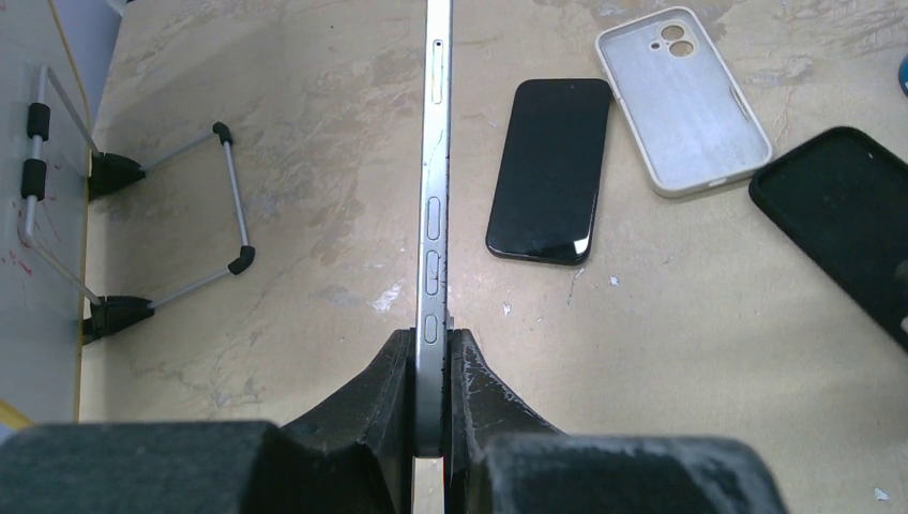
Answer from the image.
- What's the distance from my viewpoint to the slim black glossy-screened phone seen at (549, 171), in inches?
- 12.8 inches
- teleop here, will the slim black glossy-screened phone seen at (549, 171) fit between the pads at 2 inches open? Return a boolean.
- false
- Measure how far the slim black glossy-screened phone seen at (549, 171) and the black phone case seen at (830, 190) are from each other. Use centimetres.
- 17.1 centimetres
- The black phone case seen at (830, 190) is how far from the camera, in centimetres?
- 27.9 centimetres
